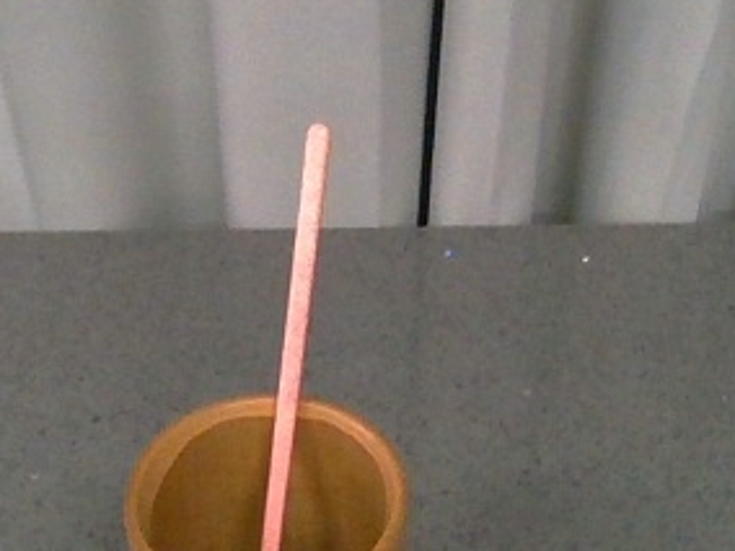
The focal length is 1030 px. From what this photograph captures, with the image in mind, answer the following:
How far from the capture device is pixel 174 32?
61.9cm

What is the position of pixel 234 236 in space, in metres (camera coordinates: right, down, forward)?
(-0.087, -0.025, 0.664)

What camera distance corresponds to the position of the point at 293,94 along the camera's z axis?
2.024 feet

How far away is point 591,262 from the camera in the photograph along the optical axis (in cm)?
64.9

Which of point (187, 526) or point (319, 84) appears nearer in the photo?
point (187, 526)

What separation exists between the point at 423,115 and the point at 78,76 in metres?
0.213

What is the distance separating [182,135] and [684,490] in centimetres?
36.7

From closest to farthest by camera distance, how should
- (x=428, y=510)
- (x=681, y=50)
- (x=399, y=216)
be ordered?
(x=428, y=510) → (x=681, y=50) → (x=399, y=216)

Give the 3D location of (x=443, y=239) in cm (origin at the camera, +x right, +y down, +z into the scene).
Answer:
(4.8, -2.4, 66.8)

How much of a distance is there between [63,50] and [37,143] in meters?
0.065

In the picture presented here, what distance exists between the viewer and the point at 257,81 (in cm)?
61.3

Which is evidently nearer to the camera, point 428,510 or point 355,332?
point 428,510

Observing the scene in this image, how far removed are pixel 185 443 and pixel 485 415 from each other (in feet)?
0.780

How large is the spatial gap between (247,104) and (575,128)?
0.222 metres

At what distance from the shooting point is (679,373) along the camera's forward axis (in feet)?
1.843

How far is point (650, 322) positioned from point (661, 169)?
121 millimetres

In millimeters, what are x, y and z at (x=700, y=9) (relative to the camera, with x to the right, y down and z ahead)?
(192, -155, 601)

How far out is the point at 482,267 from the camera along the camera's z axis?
640 millimetres

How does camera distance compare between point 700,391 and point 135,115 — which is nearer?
point 700,391

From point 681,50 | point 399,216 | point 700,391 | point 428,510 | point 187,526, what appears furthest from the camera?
point 399,216

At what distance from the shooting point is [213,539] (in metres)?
0.347

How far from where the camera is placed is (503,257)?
0.652 m

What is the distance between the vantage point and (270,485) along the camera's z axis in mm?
329
